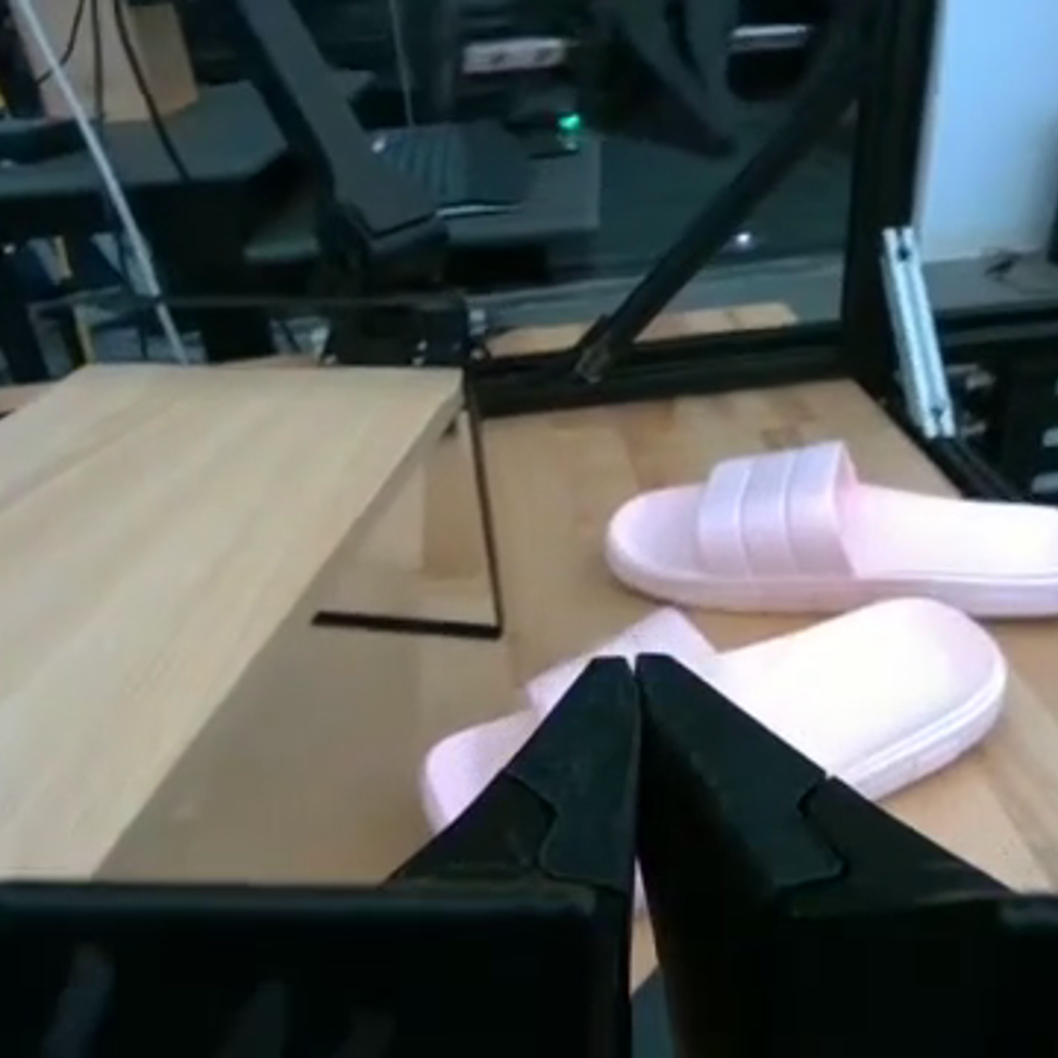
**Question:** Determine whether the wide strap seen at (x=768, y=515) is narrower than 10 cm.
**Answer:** Yes.

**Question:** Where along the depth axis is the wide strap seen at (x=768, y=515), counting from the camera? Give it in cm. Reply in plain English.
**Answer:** The camera is 48.2 cm from the wide strap seen at (x=768, y=515).

